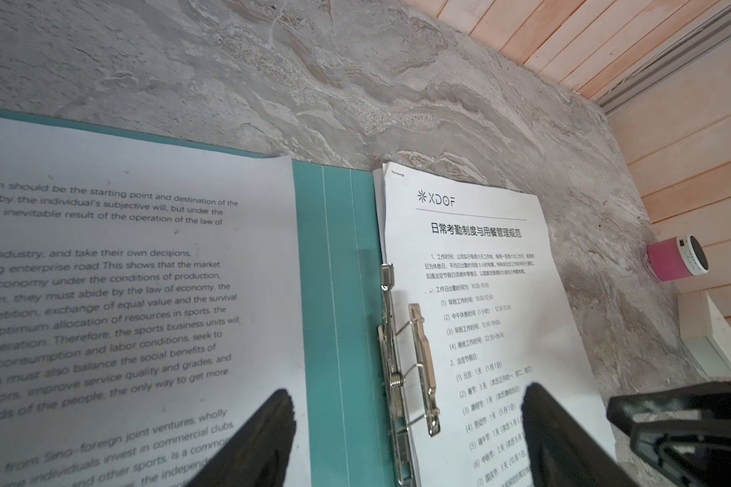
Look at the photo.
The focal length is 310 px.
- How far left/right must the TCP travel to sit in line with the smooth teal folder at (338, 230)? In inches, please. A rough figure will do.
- left by 2 in
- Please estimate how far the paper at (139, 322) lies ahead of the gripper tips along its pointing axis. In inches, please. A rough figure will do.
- approximately 2 in
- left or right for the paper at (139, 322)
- left
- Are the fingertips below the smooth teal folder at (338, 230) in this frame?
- yes
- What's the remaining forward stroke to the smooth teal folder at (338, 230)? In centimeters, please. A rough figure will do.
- approximately 12 cm
